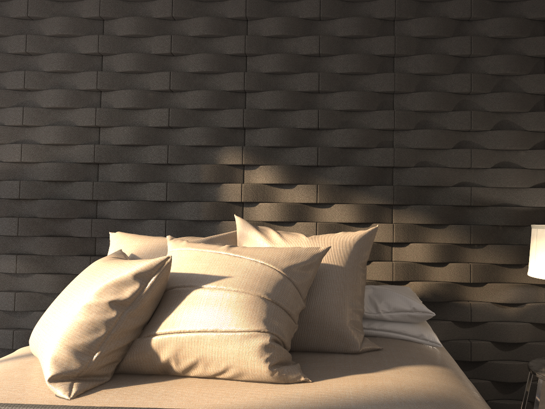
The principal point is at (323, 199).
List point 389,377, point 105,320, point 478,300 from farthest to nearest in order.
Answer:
point 478,300
point 389,377
point 105,320

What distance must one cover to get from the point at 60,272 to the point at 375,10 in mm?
2205

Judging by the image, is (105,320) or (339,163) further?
(339,163)

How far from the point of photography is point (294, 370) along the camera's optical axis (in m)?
1.40

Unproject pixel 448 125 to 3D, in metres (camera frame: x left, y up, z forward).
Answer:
(-0.66, 0.39, 2.47)

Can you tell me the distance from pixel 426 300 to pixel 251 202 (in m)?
1.05

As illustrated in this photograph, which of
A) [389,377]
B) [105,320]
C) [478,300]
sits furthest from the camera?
[478,300]

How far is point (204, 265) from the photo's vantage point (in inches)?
61.6

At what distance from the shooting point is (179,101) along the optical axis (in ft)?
8.35

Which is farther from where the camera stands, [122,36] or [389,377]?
[122,36]

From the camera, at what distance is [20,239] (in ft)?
8.35

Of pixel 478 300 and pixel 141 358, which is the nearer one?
pixel 141 358

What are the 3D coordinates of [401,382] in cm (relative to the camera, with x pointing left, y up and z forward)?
(-24, -56, 143)

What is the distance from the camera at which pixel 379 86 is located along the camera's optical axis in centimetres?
249

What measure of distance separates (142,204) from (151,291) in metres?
1.17

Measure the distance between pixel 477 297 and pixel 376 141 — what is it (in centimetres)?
97

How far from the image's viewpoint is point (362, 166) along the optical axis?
246 cm

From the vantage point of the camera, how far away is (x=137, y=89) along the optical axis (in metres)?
2.51

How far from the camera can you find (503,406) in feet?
7.80

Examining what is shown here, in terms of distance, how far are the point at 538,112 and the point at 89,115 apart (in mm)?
2382

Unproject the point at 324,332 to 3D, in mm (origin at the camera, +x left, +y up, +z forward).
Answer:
(-3, -479, 1699)

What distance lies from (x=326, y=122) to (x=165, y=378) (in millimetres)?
1507

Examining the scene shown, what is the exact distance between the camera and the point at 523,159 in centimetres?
245
